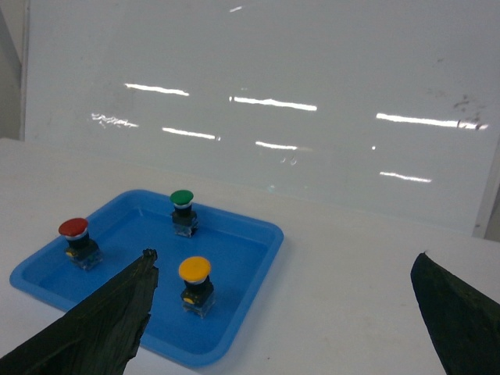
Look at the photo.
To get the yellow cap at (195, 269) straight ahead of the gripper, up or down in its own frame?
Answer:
down
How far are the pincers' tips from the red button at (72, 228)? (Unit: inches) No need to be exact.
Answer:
17in
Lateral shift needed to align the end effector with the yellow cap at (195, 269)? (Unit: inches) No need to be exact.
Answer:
3in left
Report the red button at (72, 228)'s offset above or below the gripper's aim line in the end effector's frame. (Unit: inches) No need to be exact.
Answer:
7in down
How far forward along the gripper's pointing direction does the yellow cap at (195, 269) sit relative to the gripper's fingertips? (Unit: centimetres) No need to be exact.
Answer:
20cm
